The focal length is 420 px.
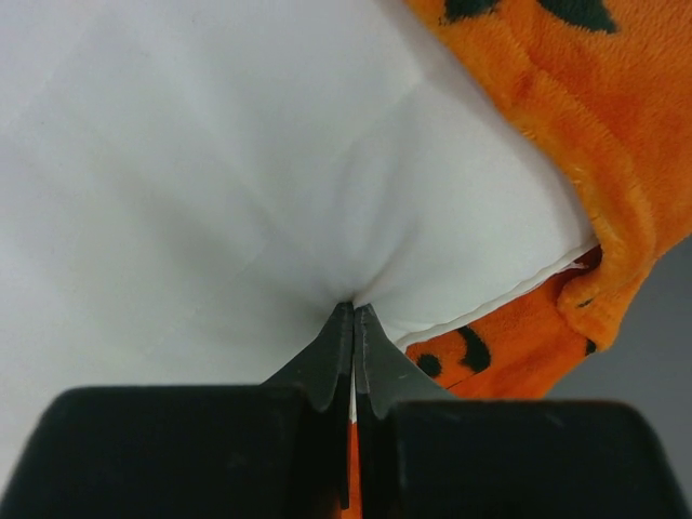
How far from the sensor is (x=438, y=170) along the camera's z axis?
125mm

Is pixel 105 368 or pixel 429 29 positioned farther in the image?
pixel 105 368

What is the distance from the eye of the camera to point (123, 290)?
14.4 cm

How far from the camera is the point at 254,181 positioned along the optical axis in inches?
5.10

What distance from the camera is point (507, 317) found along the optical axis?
14.6 cm

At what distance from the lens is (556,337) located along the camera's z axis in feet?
0.494

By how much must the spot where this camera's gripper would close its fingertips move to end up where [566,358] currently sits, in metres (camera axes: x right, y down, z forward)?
(0.084, 0.019, 0.005)

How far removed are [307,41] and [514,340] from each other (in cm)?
12.0

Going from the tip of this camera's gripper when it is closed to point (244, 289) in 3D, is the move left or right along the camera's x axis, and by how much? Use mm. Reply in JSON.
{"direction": "left", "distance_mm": 35}

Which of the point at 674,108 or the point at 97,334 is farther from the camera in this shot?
the point at 97,334

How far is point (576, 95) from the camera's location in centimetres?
11.0

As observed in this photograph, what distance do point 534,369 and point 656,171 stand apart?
0.080m

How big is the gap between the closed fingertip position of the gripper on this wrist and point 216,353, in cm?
5.0

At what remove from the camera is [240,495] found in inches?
1.10

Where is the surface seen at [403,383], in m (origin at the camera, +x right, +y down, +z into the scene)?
(0.012, 0.024, 0.080)

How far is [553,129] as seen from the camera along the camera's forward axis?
115 mm

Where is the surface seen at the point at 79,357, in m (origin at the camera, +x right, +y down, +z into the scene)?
(-0.097, 0.037, 0.154)

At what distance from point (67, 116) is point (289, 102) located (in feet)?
0.212

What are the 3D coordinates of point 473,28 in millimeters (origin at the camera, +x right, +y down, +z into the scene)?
(34, -60, 107)

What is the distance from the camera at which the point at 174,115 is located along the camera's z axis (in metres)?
0.121

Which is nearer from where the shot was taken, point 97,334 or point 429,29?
point 429,29

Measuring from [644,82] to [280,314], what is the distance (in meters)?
0.130

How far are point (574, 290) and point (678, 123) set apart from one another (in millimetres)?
57

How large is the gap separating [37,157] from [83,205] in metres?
0.018
